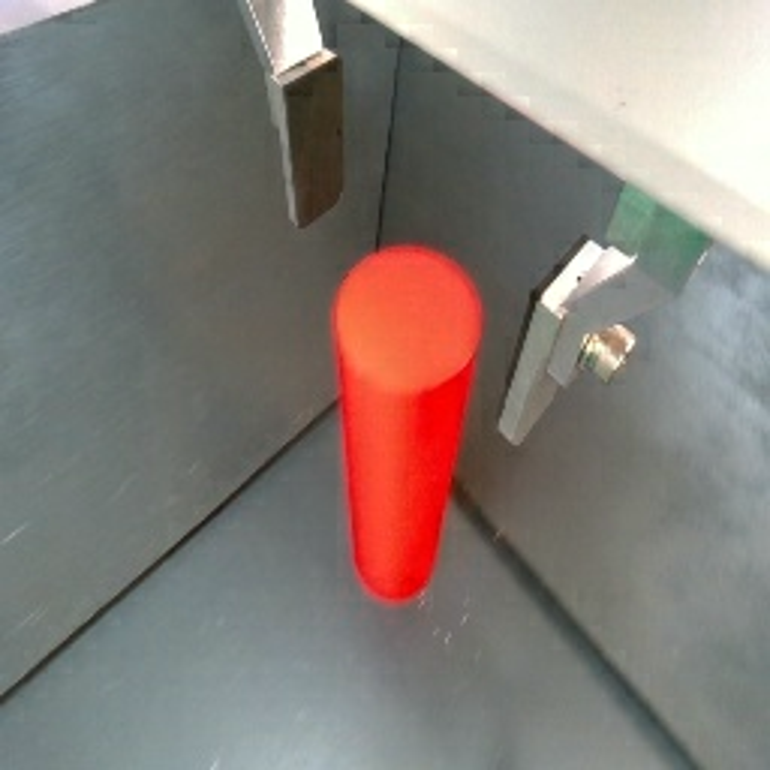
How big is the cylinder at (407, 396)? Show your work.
True size: about 15.1 cm
Edge pixels: (407, 248), (407, 597)
Size in pixels = 597 - 248 = 349 px
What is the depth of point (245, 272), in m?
0.283
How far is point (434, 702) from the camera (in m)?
0.242
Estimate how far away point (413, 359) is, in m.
0.150
